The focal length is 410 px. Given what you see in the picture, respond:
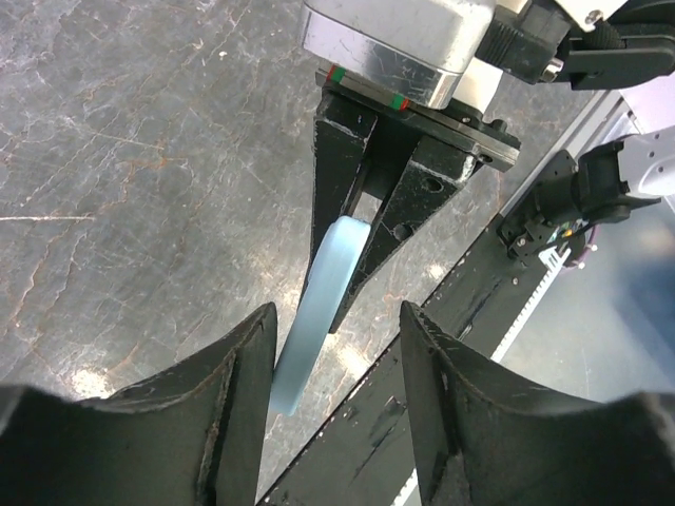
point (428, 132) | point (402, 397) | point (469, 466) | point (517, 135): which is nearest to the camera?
point (469, 466)

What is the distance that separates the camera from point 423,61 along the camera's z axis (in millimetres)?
92

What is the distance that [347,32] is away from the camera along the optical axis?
93 millimetres

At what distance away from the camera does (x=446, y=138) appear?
141 mm

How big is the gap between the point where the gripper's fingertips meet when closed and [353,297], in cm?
5.8

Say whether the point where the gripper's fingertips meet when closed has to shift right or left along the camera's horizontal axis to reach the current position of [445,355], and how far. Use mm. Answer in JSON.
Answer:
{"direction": "right", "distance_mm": 24}

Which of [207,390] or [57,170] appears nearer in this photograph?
[207,390]

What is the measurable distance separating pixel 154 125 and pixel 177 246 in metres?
0.12

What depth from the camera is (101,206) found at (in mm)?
362

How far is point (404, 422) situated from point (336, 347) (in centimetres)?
11.5

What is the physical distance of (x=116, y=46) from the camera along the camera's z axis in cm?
38.4

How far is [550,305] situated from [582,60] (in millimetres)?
453

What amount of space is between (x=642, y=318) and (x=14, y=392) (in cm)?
80.8

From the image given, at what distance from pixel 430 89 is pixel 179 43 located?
1.318 feet

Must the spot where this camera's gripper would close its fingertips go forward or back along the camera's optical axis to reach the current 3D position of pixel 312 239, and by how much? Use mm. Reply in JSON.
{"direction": "forward", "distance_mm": 38}

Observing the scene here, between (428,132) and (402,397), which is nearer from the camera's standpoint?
(428,132)

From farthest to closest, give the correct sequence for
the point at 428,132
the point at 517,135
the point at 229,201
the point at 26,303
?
the point at 517,135 → the point at 229,201 → the point at 26,303 → the point at 428,132

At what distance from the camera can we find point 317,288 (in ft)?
0.45

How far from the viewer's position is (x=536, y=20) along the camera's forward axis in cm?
9.0

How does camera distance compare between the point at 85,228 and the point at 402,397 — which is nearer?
the point at 85,228

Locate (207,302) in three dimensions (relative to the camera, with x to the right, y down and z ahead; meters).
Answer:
(-0.128, 0.045, 0.389)

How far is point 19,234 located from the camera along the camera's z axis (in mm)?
335

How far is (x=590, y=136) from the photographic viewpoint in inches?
26.00

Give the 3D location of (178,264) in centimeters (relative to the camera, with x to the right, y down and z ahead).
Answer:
(-15.3, 0.9, 38.3)

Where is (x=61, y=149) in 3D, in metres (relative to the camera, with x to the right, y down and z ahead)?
(-0.245, -0.091, 0.354)

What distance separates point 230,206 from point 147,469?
14.65 inches

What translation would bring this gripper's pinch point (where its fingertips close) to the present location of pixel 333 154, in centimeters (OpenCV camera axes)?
(-0.2, -5.6, 0.5)
